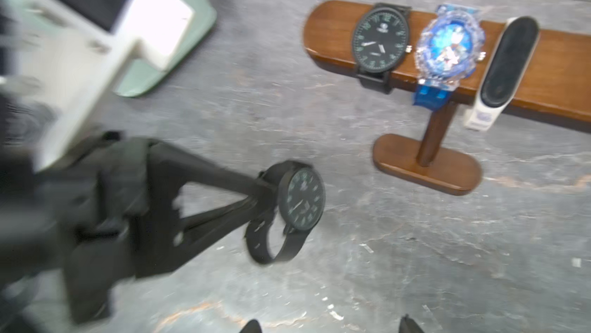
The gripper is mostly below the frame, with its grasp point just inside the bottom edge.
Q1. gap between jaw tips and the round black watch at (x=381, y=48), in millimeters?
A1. About 166 millimeters.

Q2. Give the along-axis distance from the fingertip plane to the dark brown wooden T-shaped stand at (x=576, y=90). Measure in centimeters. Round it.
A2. About 8 centimeters.

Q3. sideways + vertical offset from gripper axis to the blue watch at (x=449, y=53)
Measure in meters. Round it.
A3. 0.07 meters to the right, 0.10 meters up.

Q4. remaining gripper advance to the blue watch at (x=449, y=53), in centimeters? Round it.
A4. About 10 centimeters.

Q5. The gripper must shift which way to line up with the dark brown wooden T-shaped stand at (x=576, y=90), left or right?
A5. Right.

